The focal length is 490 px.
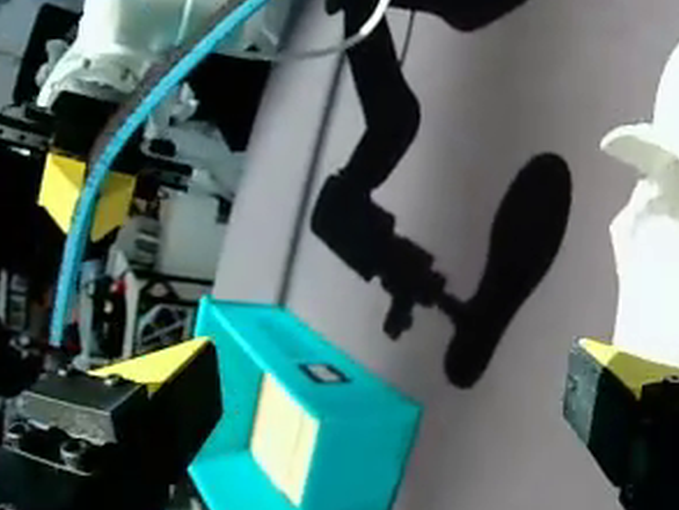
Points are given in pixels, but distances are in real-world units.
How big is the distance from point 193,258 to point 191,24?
93.38 inches

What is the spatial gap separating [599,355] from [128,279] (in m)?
2.232

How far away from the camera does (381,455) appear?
0.529 m

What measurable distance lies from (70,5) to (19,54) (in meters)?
0.861

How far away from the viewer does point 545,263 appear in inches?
17.26

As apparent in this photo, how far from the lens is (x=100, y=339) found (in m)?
2.150

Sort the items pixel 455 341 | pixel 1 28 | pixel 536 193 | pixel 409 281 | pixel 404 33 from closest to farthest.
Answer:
pixel 536 193 < pixel 455 341 < pixel 409 281 < pixel 404 33 < pixel 1 28

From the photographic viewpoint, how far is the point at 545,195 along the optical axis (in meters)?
0.444

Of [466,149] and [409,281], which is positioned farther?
[409,281]

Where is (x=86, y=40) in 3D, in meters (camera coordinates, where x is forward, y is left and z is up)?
(0.351, 0.222, 0.170)

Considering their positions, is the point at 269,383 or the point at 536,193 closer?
the point at 536,193

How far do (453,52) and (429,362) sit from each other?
0.381 metres

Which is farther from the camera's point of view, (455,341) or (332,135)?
(332,135)

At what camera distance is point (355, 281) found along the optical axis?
2.212 feet

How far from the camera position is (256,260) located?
0.932 m

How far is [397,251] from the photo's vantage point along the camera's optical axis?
2.010 feet

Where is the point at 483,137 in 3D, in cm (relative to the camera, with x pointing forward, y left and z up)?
(51.5, -15.9, 12.7)

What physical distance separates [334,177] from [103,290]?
1.838 metres

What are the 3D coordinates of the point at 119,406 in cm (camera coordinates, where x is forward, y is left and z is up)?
(7.5, 3.7, -2.7)

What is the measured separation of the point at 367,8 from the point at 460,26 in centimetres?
24.6

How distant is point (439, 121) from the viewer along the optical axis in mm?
576

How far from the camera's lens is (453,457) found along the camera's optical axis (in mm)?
500

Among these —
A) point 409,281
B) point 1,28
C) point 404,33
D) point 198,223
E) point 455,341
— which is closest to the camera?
point 455,341
